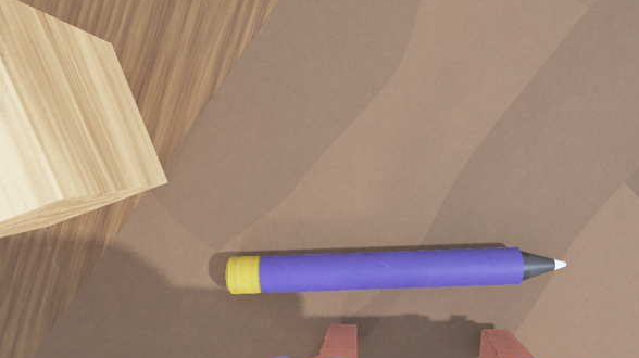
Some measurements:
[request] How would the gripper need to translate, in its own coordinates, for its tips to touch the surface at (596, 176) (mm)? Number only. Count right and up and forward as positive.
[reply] 56, 54, 9
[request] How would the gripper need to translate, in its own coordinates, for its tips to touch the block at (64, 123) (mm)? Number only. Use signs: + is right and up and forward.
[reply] -87, 71, -40
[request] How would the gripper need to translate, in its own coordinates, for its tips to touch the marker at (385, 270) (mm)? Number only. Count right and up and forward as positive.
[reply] -12, 26, -6
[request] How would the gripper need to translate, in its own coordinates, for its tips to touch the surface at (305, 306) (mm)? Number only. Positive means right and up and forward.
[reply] -37, 11, 5
